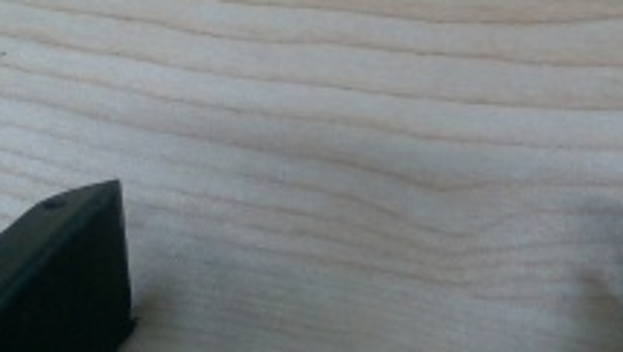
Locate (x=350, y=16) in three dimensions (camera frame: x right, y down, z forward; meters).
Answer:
(0.008, -0.033, 0.131)

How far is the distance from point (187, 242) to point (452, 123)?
5.3 cm

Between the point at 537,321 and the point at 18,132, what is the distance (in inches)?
3.84

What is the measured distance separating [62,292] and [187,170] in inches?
1.84

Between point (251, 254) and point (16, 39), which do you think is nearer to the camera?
point (251, 254)

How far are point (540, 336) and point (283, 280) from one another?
1.64 inches

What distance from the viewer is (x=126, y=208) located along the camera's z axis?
0.361 feet

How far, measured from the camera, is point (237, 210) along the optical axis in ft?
0.360

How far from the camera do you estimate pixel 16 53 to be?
5.01 inches

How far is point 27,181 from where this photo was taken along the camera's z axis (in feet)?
0.371

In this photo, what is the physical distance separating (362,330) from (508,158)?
0.041 meters

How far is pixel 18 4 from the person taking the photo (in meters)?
0.133

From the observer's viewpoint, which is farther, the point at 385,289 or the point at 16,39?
the point at 16,39

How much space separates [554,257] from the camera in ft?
0.344

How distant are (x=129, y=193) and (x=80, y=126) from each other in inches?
0.71

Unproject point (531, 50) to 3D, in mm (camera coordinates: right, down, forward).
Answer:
(44, -25, 126)

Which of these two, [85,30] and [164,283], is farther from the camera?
[85,30]

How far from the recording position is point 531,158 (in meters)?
0.114

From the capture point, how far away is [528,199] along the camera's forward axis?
0.361 ft

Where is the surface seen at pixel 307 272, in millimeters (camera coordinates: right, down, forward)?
(-1, 16, 104)

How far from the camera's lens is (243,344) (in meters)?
0.099
